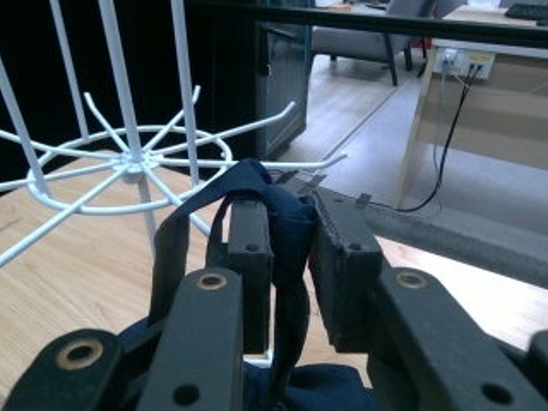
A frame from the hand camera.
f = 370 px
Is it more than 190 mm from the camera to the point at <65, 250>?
Yes

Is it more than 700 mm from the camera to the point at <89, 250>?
No

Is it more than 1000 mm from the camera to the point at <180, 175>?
No

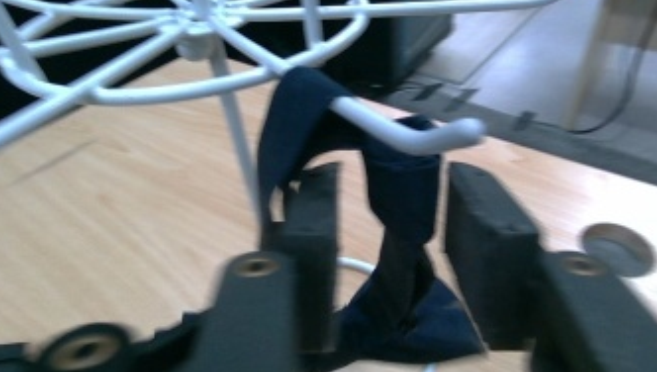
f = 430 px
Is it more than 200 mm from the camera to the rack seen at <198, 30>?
No

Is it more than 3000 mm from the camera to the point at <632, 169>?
No

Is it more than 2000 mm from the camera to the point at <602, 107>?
No

